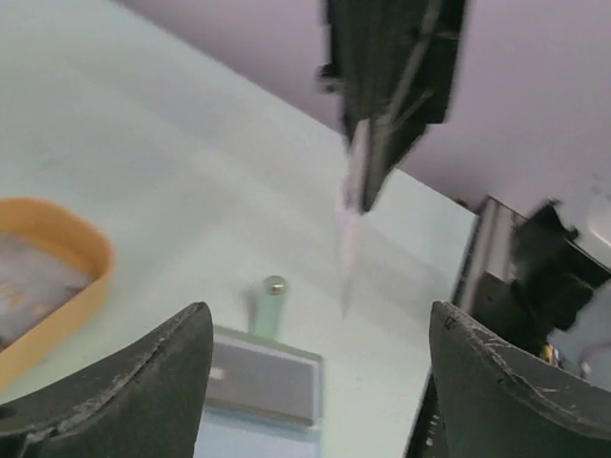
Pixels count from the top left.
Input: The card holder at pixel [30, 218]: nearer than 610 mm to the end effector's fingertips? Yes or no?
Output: Yes
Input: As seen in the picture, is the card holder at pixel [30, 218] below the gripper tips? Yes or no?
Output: No
